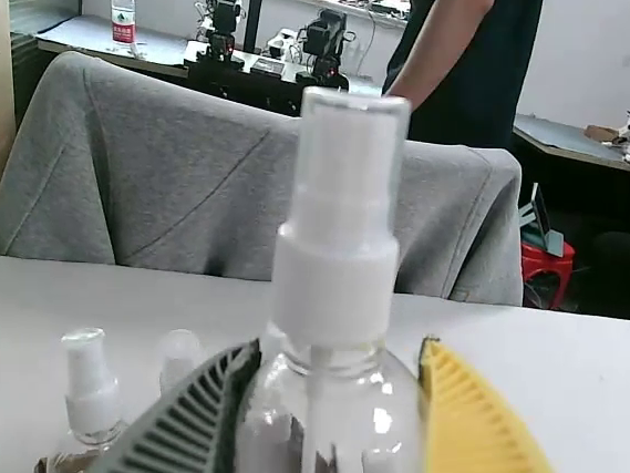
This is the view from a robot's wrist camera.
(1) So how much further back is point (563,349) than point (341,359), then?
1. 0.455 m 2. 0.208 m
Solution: 1. 0.455 m
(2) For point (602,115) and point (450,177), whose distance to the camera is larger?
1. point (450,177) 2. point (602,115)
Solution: 2. point (602,115)
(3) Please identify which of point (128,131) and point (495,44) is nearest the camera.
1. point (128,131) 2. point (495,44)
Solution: 1. point (128,131)
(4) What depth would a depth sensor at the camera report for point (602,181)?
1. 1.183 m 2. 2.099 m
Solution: 2. 2.099 m
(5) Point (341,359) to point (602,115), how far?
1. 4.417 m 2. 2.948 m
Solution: 2. 2.948 m
